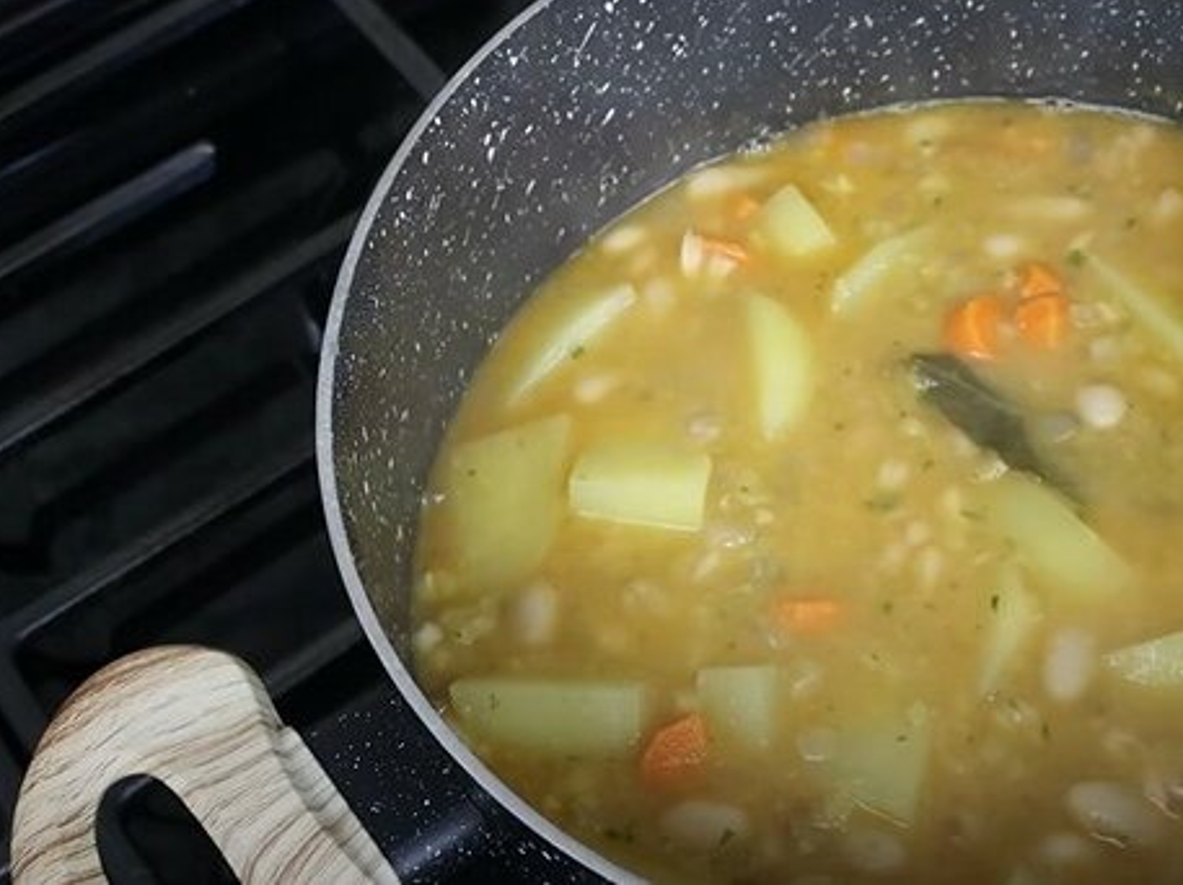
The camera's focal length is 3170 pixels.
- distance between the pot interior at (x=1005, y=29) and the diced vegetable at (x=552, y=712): 181 mm.
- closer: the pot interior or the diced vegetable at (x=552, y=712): The diced vegetable.
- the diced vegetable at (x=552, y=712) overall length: 33 mm.
